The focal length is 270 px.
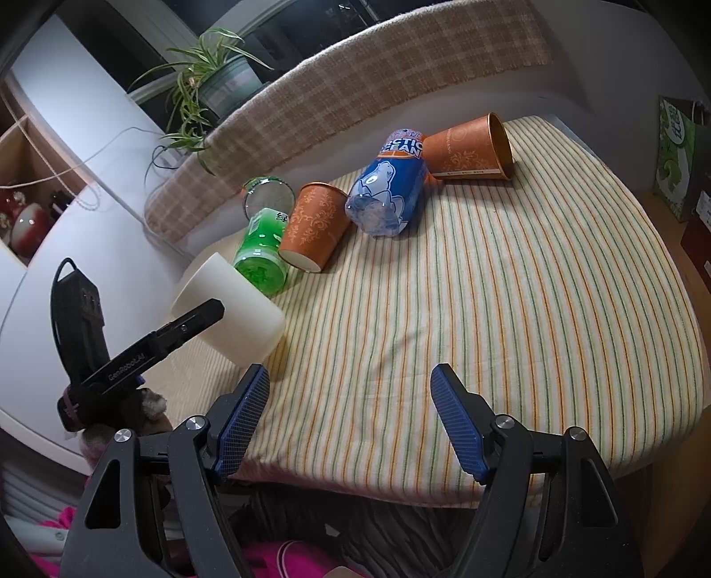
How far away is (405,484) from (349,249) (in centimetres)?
23.7

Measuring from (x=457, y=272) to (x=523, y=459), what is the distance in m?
0.176

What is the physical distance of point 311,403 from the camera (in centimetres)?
21.7

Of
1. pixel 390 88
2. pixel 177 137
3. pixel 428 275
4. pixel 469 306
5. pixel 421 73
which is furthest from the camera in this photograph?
pixel 177 137

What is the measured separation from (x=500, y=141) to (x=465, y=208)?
0.304 feet

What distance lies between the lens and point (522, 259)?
18.3 centimetres

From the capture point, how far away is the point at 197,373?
1.101 ft

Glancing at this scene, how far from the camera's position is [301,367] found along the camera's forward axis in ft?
0.802

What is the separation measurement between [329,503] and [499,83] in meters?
0.690

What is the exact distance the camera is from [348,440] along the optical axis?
0.596 feet

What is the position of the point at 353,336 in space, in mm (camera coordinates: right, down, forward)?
(3, 35, 233)

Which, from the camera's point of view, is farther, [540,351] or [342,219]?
[342,219]

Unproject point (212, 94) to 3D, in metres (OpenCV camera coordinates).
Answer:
(-0.292, -0.426, 0.409)

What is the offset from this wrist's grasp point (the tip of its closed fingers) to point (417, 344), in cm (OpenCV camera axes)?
(4.9, 0.0, 6.8)

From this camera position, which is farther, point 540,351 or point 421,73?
point 421,73

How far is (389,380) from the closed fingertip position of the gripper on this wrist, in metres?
0.075

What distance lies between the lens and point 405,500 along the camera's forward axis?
149 millimetres

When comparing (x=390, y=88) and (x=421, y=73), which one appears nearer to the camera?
(x=421, y=73)

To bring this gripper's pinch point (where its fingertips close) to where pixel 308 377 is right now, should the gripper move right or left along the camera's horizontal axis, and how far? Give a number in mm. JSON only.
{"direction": "left", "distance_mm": 38}

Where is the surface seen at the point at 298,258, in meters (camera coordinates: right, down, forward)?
(-0.054, -0.040, 0.283)

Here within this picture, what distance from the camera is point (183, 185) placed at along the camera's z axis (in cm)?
48.1

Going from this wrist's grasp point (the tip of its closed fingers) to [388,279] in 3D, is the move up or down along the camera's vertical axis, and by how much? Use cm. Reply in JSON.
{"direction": "up", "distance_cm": 5.1}

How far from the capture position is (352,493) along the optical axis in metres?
0.173

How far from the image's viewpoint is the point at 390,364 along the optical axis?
0.200 meters

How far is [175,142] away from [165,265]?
0.401m

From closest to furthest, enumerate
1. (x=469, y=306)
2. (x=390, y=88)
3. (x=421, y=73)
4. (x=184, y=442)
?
1. (x=184, y=442)
2. (x=469, y=306)
3. (x=421, y=73)
4. (x=390, y=88)

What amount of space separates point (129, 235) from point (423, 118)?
2.418ft
